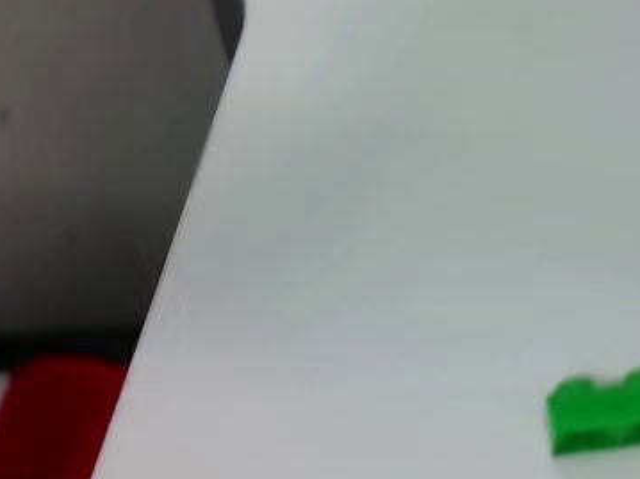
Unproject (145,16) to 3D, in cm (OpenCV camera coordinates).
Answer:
(-12.7, -16.4, 81.1)

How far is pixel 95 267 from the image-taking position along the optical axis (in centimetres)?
108.2

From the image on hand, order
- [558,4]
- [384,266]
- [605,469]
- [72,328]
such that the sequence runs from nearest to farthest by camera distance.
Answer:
1. [605,469]
2. [384,266]
3. [558,4]
4. [72,328]

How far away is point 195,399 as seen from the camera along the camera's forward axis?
26.7 cm

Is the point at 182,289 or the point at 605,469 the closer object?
the point at 605,469

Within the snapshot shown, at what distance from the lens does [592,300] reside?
267 mm

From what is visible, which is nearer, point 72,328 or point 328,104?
point 328,104

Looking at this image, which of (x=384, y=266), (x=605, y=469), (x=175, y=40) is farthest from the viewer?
(x=175, y=40)

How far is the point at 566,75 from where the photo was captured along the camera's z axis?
0.305m

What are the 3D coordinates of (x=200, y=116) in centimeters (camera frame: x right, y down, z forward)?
(-9.7, -10.1, 90.0)

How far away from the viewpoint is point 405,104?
0.308 m

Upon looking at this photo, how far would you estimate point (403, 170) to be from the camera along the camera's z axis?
296 millimetres

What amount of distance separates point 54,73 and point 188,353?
24.80 inches

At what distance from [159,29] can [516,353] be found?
2.010 feet

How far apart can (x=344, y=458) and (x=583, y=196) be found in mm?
94

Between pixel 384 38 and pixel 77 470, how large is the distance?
629mm

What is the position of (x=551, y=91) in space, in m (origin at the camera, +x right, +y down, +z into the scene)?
(0.066, -0.042, 0.303)

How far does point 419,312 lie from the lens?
27.2 centimetres

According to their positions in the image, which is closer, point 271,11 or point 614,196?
point 614,196

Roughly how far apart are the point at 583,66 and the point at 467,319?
0.290 ft

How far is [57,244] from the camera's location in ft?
3.435

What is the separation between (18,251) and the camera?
105.8 cm

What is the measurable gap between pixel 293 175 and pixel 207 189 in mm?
24
